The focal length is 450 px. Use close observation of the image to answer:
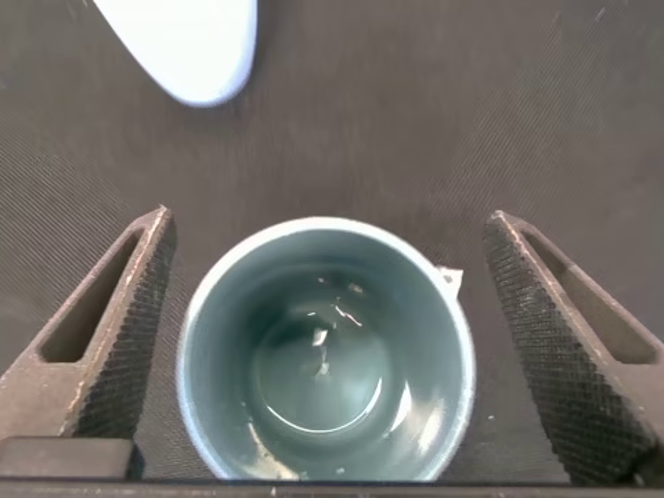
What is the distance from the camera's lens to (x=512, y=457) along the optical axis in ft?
0.64

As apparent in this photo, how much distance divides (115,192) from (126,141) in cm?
3.2

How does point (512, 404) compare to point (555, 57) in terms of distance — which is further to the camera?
point (555, 57)

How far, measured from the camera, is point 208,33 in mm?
195

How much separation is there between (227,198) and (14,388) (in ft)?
0.55

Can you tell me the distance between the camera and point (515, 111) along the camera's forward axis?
246 mm

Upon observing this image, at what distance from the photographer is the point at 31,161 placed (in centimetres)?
23.6

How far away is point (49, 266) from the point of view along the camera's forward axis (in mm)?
218

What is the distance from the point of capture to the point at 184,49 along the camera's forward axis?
0.20m

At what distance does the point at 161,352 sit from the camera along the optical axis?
0.673ft

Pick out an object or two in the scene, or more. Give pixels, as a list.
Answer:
- teal cup [325, 353]

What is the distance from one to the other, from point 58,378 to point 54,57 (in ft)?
0.87

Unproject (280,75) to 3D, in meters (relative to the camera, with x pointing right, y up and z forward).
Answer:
(-0.030, 0.098, 0.250)

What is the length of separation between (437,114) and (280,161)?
88 mm

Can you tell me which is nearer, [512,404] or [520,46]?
[512,404]

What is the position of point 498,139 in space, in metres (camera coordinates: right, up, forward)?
(0.086, 0.057, 0.241)

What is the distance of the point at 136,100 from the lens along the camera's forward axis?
9.78 inches
